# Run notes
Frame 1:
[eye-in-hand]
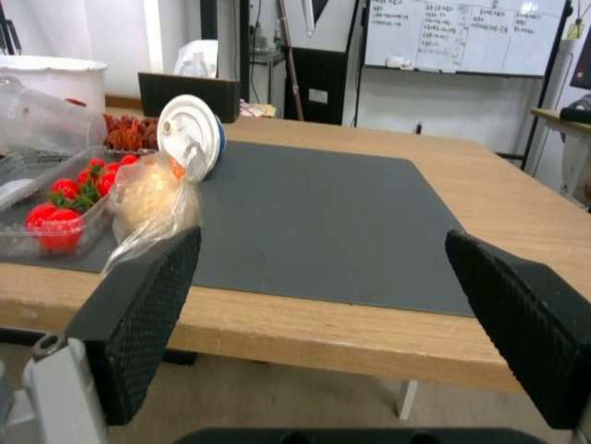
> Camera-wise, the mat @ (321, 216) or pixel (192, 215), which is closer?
pixel (192, 215)
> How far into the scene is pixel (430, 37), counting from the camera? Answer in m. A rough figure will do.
2.2
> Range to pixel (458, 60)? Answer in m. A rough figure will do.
2.3
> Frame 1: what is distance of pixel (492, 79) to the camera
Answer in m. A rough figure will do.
2.6
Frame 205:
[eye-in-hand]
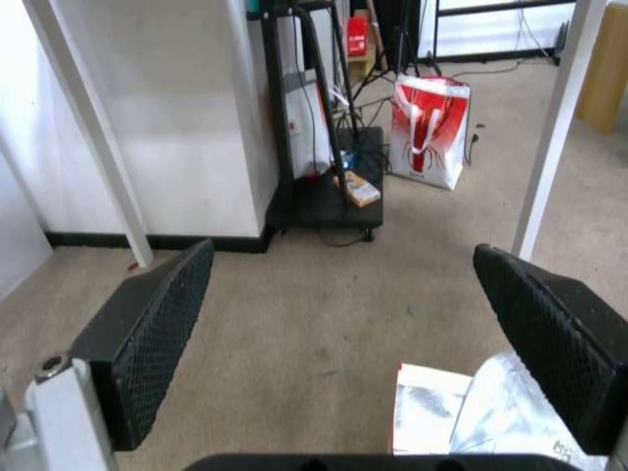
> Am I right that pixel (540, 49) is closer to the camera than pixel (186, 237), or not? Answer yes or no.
no
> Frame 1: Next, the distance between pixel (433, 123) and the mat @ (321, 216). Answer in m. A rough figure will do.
2.8
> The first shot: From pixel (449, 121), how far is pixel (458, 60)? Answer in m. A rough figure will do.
0.5
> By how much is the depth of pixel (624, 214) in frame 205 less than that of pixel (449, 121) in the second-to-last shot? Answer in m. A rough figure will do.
1.7
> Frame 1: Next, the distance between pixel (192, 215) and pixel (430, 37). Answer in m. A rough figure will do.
2.5
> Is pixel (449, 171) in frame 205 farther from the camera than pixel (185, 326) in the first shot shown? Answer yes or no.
yes
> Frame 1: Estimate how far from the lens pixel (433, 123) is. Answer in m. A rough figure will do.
2.7
